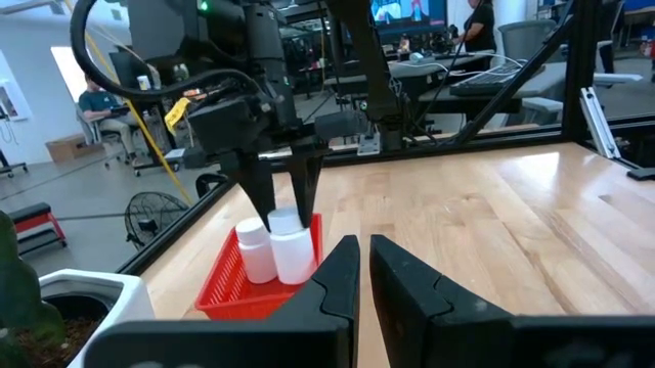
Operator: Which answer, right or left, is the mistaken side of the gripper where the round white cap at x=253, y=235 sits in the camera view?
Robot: right
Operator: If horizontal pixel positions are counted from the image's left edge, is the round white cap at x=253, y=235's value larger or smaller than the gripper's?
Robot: smaller
